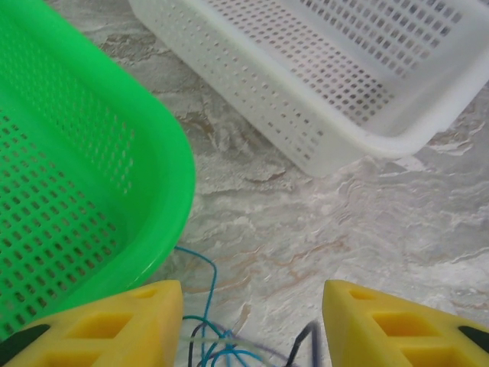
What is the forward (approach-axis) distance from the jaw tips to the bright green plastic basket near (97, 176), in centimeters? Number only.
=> 13.3
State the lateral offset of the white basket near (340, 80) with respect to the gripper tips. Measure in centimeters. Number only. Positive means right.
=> 10.2
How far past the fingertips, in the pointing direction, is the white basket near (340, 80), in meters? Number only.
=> 0.295
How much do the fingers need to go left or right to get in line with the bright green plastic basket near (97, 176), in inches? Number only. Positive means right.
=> -4.5
